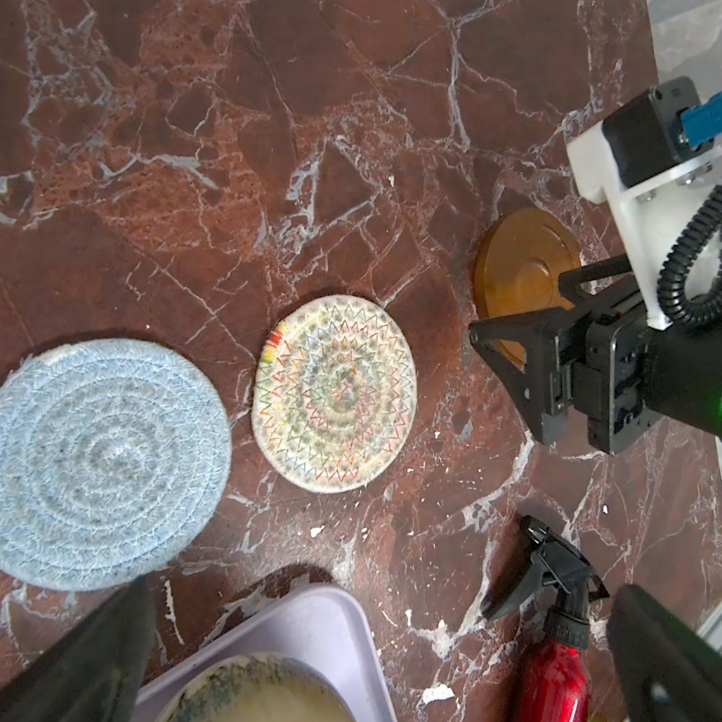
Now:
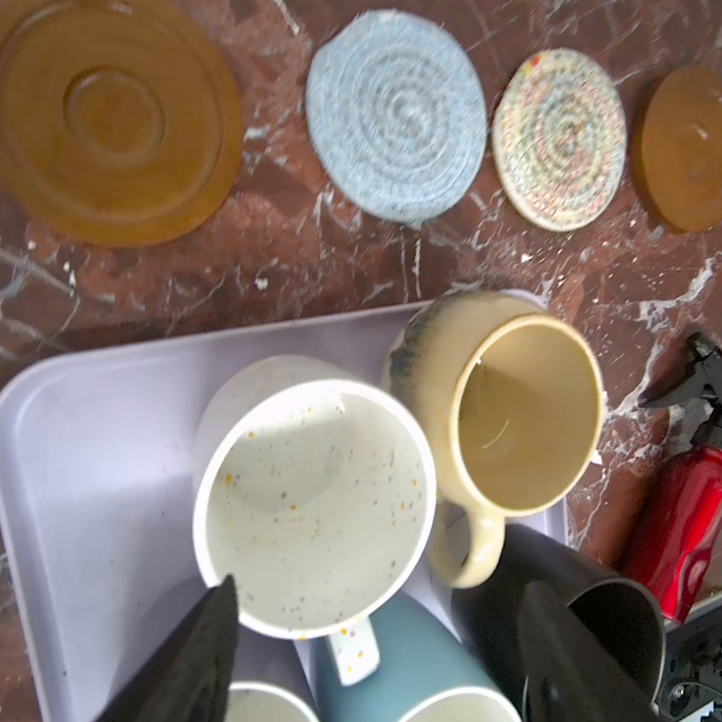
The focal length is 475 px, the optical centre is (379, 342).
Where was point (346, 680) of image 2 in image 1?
out of view
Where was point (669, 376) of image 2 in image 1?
[509, 567]
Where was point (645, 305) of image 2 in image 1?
[469, 509]
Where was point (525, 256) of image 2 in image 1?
[315, 529]
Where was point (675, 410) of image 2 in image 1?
[521, 602]
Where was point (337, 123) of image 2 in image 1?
[7, 512]
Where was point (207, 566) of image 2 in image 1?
out of view
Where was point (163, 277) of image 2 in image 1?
out of view
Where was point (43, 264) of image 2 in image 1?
out of view
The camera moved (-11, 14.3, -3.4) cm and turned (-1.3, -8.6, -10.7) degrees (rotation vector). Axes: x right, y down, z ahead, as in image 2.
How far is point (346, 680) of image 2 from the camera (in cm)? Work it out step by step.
Same point in image 1: out of view, so can't triangulate
Depth ≈ 19.0 cm
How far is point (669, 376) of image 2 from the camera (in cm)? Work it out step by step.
Same point in image 1: (509, 567)
Lens distortion: small, but non-square pixels can throw off triangulation
Depth ≈ 37.4 cm
